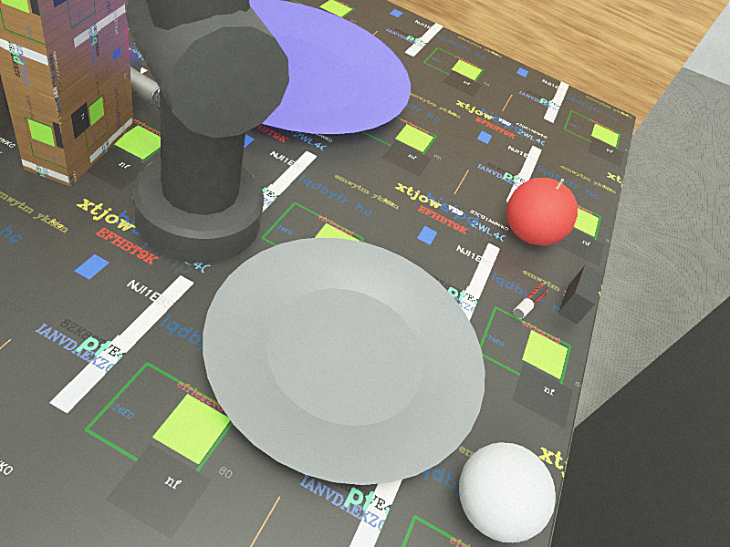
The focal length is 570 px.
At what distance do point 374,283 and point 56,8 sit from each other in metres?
0.285

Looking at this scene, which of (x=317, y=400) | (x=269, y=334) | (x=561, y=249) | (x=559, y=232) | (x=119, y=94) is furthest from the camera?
(x=561, y=249)

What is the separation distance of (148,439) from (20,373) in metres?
0.090

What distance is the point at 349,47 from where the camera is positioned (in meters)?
0.691

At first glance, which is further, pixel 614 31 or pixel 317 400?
pixel 614 31

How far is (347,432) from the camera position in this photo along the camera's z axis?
0.370m

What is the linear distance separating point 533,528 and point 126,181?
396mm

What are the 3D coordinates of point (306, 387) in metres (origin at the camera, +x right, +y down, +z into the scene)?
(-0.040, 0.077, 0.387)

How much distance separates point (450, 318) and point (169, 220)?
223 mm

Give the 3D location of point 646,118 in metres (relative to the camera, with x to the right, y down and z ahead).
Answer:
(1.172, -0.644, 2.378)

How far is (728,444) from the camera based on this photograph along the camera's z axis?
73.5 centimetres

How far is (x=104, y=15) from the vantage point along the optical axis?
1.358 ft

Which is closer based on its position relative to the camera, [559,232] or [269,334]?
[269,334]

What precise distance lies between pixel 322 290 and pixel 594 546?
0.766m

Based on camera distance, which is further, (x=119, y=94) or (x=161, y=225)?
(x=119, y=94)

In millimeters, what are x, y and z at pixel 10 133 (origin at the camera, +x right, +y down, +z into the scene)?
(-295, -117, 475)

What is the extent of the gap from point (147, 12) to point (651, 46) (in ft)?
2.119

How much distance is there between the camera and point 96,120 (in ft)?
1.491

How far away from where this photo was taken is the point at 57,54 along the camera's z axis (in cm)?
37.9

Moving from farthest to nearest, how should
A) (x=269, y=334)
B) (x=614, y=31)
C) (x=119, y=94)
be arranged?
(x=614, y=31), (x=119, y=94), (x=269, y=334)

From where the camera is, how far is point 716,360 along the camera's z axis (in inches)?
33.88

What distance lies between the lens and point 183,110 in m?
0.331

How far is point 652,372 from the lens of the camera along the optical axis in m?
1.044
